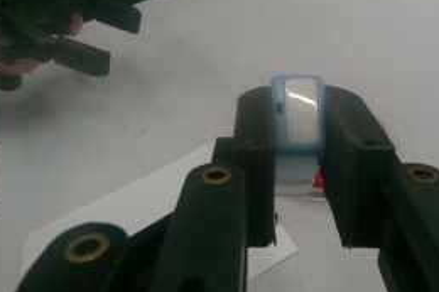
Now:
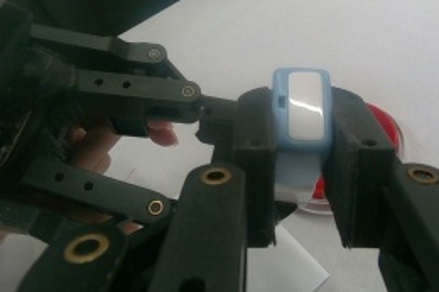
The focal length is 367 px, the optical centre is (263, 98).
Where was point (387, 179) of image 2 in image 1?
on the gripper
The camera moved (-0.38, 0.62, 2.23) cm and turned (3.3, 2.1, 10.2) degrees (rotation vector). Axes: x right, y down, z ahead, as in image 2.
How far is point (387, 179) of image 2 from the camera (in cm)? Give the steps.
In image 1: it moves with the camera, so can't triangulate
Depth by eye ≈ 7.4 cm
